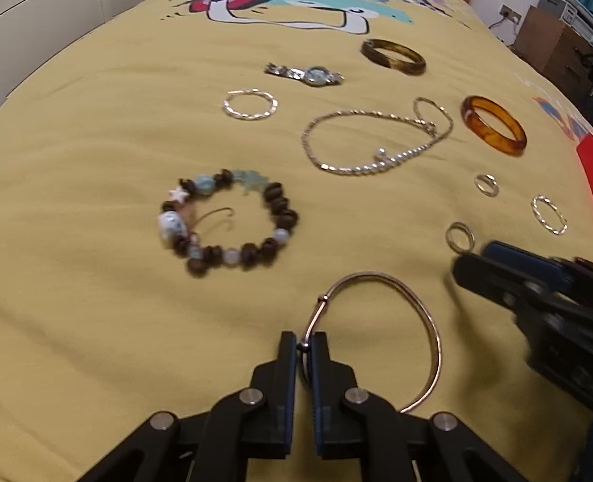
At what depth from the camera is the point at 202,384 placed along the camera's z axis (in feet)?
0.337

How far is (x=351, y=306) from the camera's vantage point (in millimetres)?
126

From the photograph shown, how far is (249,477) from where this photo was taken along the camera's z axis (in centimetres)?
8.5

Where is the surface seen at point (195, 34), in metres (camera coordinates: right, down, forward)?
(-0.131, -0.271, 0.288)

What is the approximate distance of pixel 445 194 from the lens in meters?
0.166

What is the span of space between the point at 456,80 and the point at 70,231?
15.34 inches

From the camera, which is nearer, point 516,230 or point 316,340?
point 316,340

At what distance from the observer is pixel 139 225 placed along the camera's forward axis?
0.458ft

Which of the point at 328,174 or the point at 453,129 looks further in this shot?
the point at 453,129

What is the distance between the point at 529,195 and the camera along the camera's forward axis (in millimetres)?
175

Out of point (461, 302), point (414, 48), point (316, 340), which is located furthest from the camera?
point (414, 48)

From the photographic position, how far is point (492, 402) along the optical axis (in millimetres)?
100

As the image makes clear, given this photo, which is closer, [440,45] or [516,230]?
[516,230]

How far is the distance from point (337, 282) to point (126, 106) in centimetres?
22.5

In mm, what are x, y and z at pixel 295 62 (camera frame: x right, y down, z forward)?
(-2, -172, 239)

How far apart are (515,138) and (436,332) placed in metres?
0.236

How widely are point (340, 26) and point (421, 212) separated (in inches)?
12.68

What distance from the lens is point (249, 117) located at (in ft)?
0.619

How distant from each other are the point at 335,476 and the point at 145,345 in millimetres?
99

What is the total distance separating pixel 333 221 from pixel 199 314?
0.081m

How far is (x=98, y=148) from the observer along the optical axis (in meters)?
0.171

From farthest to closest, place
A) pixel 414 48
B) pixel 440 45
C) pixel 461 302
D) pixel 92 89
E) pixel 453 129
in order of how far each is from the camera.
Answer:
pixel 440 45, pixel 414 48, pixel 92 89, pixel 453 129, pixel 461 302

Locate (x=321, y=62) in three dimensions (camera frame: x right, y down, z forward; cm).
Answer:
(2.3, -17.5, 24.2)
